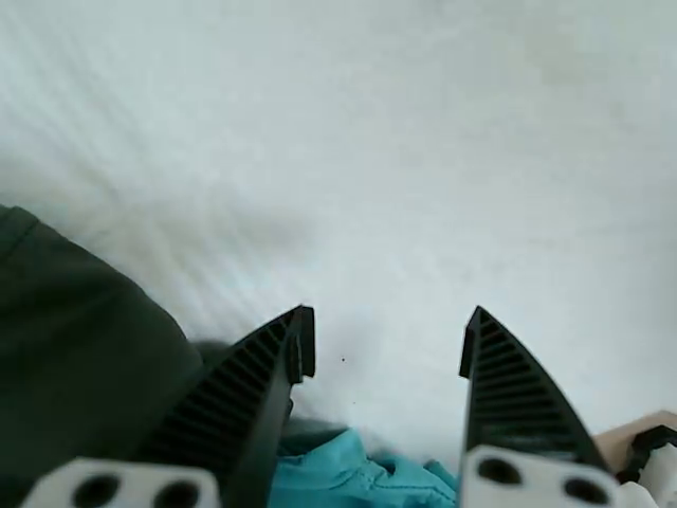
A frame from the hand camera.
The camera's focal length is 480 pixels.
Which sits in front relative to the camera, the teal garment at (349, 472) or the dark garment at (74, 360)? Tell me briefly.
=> The dark garment is nearer.
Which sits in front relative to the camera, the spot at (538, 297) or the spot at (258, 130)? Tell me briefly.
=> The spot at (258, 130) is nearer.
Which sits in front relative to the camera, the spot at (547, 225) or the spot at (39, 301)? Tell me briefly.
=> The spot at (39, 301) is nearer.
